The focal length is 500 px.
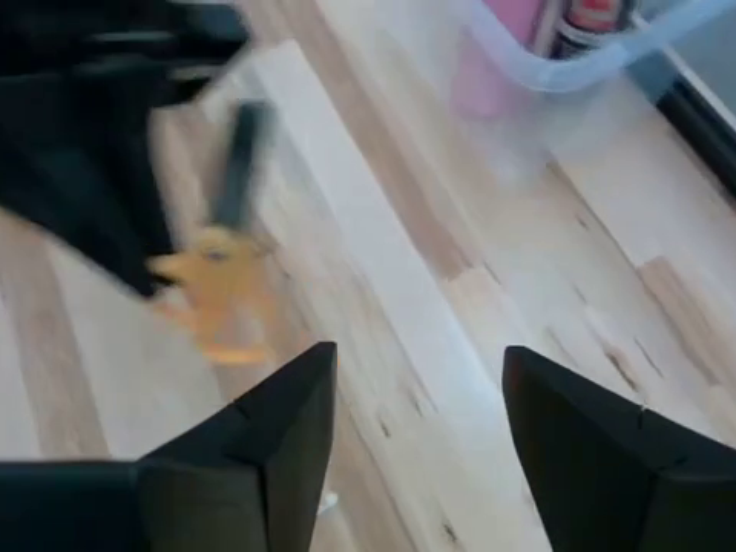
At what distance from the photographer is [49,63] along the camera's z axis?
0.530 ft

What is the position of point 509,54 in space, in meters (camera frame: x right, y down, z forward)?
(0.071, -0.111, 0.248)

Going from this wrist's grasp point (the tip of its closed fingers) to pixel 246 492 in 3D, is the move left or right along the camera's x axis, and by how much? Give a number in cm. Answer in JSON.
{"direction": "left", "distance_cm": 2.6}

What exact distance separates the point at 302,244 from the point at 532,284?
17.6 cm

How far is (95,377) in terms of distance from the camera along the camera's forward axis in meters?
0.371

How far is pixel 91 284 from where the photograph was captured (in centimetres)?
39.6

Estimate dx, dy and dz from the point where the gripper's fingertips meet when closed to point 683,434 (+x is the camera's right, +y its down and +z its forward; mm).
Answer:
(30, 2, -44)

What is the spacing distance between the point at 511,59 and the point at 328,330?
8.43 inches

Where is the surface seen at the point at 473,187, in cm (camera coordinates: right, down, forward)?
(8.3, -6.9, 39.0)

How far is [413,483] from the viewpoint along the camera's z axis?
0.325m

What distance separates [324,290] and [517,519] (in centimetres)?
20.3

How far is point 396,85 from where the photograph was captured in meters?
0.429

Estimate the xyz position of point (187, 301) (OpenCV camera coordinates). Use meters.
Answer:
(-0.066, 0.009, 0.183)

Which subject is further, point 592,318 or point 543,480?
point 592,318

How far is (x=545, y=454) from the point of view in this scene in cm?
8.4

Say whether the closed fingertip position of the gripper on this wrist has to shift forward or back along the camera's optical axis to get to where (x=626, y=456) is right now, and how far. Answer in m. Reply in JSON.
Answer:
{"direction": "back", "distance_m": 0.047}

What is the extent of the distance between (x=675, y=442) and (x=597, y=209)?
0.347 m

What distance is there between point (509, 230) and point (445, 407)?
0.140 m

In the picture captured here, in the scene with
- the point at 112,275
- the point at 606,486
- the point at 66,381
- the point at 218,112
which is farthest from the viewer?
the point at 218,112

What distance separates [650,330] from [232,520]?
360mm

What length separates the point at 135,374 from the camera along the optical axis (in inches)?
14.51

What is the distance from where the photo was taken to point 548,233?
372 millimetres

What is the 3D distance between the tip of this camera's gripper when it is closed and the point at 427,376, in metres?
0.245

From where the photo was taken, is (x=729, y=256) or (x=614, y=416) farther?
(x=729, y=256)

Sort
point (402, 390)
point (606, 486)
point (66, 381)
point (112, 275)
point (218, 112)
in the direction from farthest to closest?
point (218, 112) > point (66, 381) > point (402, 390) > point (112, 275) > point (606, 486)

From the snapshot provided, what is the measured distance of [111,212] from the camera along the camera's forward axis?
0.547ft
